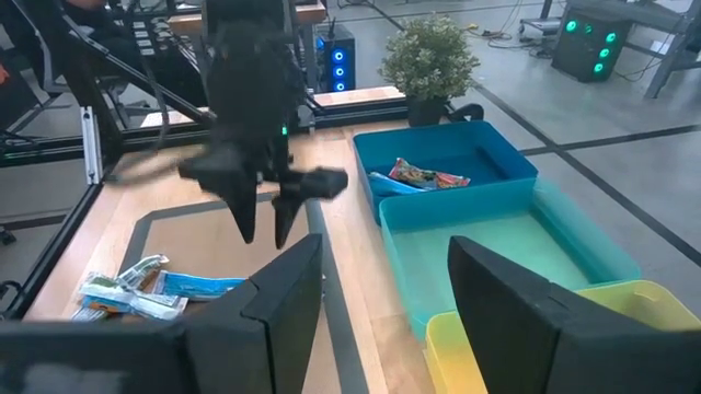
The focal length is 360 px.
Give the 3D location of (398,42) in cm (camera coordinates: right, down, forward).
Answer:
(9.1, -28.7, 66.9)

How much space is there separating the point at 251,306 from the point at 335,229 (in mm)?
479

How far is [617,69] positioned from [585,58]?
0.423 metres

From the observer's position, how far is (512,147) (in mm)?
577

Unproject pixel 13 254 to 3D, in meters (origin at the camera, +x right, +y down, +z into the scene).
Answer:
(-1.582, 0.289, 1.645)

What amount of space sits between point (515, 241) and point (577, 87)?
10.199 feet

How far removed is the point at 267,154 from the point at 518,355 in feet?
0.987

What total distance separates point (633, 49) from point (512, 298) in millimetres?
3984

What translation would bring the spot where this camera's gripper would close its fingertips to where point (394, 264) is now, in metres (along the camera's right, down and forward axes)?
(0.047, 0.072, 0.342)

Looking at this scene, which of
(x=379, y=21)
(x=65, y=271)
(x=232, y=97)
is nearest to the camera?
(x=232, y=97)

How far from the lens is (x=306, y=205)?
58.7cm

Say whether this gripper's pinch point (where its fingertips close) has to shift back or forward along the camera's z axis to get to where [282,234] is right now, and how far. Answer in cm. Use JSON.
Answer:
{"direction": "forward", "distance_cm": 29.0}

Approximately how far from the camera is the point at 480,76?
10.369 feet

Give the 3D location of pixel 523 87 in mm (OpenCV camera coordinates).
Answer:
(1467, -901, 2975)

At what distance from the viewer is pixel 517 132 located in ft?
7.795

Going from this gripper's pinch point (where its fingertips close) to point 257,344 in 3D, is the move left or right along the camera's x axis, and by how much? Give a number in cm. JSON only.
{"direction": "left", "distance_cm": 2.5}

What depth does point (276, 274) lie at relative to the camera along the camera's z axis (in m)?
0.077

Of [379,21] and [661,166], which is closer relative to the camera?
[661,166]

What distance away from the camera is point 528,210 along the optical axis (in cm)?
54.0

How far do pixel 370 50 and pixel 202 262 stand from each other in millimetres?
3684

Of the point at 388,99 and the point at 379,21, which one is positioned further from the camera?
the point at 379,21

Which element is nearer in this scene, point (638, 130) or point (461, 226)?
point (461, 226)

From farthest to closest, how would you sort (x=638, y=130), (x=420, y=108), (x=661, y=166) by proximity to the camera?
(x=638, y=130) → (x=661, y=166) → (x=420, y=108)

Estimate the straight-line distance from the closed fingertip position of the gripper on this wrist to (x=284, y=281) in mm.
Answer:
43

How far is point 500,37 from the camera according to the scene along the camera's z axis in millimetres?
3967

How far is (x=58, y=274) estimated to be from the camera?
0.490 metres

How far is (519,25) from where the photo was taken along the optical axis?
4093mm
